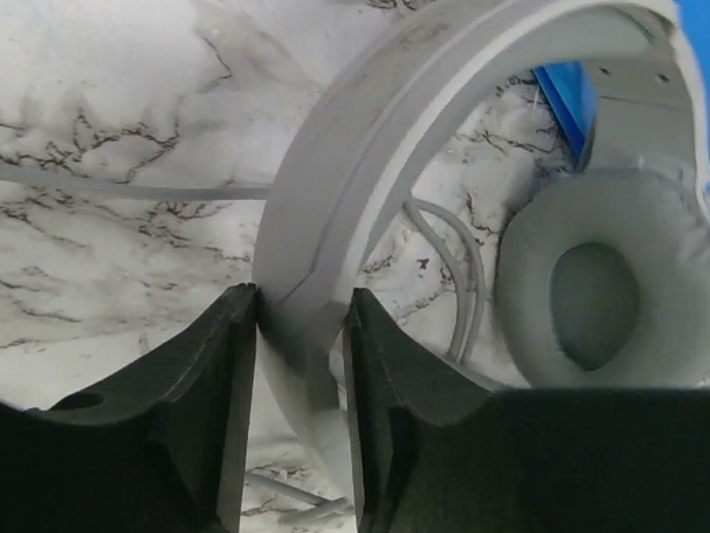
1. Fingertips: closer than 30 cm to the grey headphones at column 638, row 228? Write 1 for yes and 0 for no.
1
